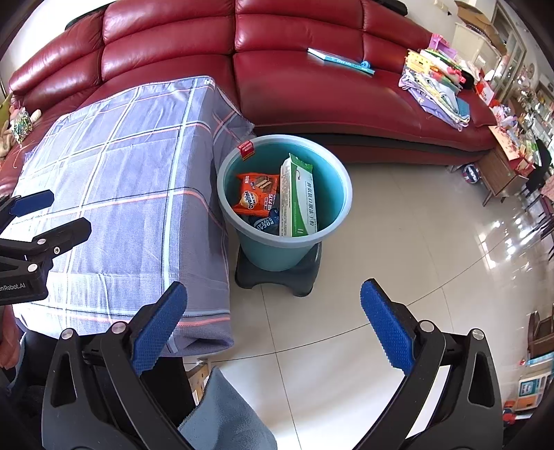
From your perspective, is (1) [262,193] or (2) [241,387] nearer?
(1) [262,193]

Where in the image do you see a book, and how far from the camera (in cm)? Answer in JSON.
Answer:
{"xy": [341, 60], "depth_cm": 69.6}

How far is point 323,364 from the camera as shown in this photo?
569 mm

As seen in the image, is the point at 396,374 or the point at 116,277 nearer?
the point at 116,277

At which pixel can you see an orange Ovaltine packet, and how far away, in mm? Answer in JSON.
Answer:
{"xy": [254, 197], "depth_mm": 360}

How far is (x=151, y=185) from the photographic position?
26.1 centimetres

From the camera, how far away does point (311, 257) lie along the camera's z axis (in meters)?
0.564

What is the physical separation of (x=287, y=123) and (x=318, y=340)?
67.8cm

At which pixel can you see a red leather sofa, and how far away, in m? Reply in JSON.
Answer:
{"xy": [311, 97], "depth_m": 0.563}

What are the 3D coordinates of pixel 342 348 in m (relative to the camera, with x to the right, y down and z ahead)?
(0.231, 0.418, 0.598)

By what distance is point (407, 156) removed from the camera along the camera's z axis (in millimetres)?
822

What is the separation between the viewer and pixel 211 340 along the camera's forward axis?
0.731 ft

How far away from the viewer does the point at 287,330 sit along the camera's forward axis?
62.0cm

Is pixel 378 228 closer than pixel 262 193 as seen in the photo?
No

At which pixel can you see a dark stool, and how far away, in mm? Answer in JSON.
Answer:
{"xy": [305, 277], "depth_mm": 581}

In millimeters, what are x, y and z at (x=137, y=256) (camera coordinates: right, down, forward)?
(-162, 39, 213)

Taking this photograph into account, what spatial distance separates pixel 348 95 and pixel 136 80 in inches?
31.76

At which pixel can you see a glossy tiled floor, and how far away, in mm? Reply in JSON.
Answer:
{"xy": [415, 260], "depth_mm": 775}

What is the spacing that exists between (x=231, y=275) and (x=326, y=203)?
41.3cm

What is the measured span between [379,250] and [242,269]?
1.794 ft

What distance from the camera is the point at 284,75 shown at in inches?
23.46

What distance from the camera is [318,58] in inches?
28.21

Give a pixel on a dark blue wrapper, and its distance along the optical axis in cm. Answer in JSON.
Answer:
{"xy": [264, 223], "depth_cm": 37.9}
